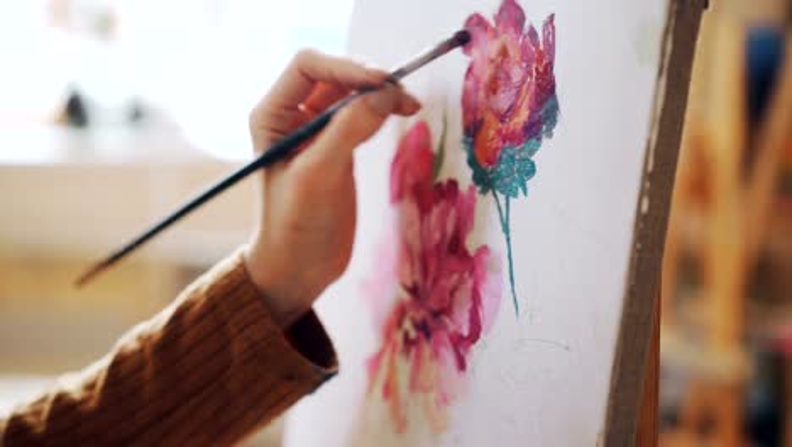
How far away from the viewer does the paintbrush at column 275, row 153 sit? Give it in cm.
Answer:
About 58.8 cm
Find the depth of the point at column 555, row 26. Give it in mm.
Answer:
About 524 mm
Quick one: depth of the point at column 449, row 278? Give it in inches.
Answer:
About 22.9 in
